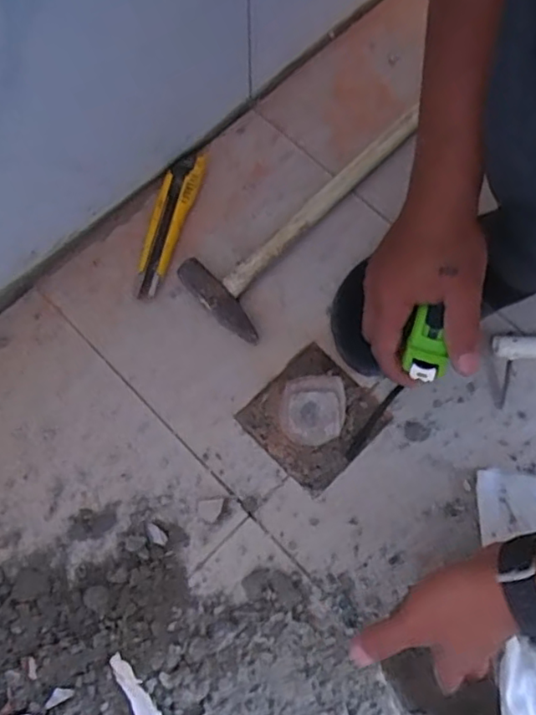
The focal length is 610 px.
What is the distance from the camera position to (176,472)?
545mm

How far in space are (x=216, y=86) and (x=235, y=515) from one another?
40.9cm

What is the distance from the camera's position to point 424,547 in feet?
1.719

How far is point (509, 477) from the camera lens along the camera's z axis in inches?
21.19

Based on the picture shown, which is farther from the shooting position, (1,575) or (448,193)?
(1,575)

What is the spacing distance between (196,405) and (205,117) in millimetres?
295

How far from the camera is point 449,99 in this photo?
1.357 ft

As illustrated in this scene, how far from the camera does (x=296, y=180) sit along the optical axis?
63.2cm

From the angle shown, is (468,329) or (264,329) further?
(264,329)

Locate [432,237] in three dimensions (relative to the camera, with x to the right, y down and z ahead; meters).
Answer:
(0.119, -0.088, 0.438)

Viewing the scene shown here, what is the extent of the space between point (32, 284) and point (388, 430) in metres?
0.365

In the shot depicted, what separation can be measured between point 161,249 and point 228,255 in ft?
0.221

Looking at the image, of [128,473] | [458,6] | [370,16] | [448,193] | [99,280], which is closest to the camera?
[458,6]

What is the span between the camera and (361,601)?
0.510 metres

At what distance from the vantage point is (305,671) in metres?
0.493

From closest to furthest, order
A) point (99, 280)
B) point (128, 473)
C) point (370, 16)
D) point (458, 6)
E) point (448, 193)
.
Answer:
point (458, 6) → point (448, 193) → point (128, 473) → point (99, 280) → point (370, 16)

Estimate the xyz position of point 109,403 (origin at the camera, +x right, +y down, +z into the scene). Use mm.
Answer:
(-144, 41, 558)

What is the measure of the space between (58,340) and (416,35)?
526mm

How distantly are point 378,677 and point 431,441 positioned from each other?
0.194 meters

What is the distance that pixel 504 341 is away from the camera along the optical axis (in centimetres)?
56.2

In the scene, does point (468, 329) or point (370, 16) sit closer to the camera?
point (468, 329)

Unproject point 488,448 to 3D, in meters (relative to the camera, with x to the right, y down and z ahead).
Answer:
(0.196, 0.080, 0.550)

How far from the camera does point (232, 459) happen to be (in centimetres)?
54.7
